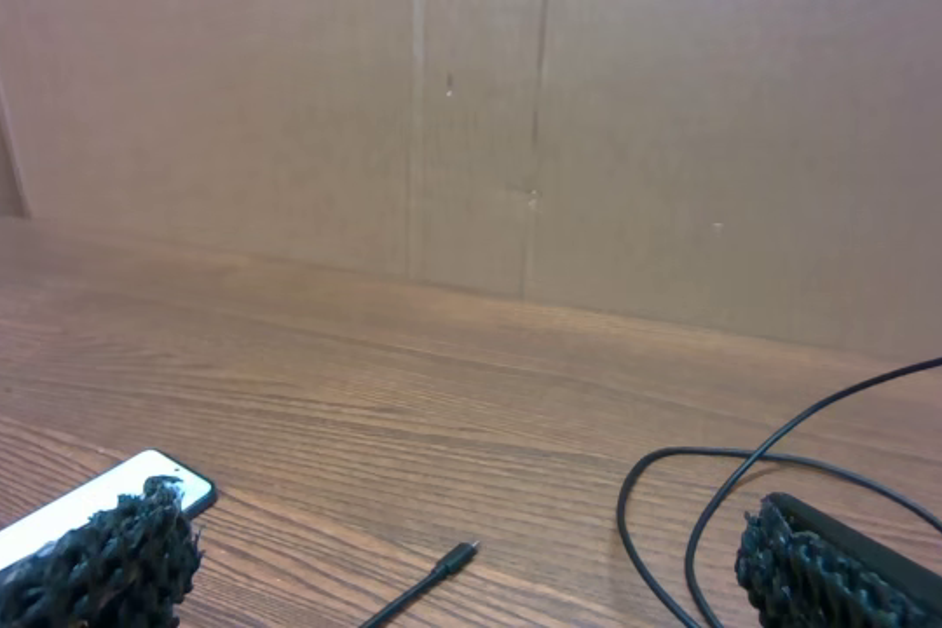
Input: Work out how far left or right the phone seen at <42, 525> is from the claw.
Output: Something like 0.262 m left.
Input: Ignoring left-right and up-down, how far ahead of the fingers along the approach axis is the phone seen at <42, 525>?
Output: The phone seen at <42, 525> is 0.176 m ahead.
